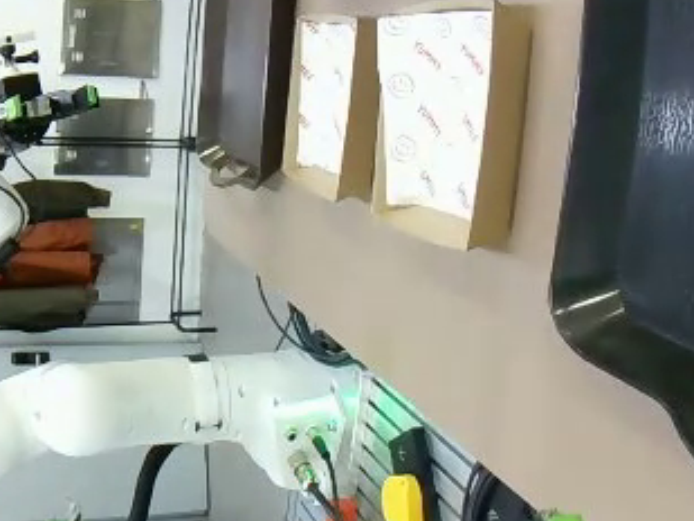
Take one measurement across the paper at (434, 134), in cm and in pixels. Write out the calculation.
Actual size ≈ 12.6 cm
Opposite edges: (434, 14), (434, 207)
Apparent size = 207 − 14 = 193 px
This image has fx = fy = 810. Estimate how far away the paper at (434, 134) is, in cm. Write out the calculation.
Depth = focal length × actual size ÷ apparent size = 810 × 12.6 ÷ 193 = 52.9 cm
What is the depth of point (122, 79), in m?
4.251
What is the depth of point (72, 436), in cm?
94.8
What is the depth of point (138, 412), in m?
0.973
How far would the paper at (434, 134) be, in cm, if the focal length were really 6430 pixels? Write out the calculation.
Depth = focal length × actual size ÷ apparent size = 6430 × 12.6 ÷ 193 = 419.8 cm
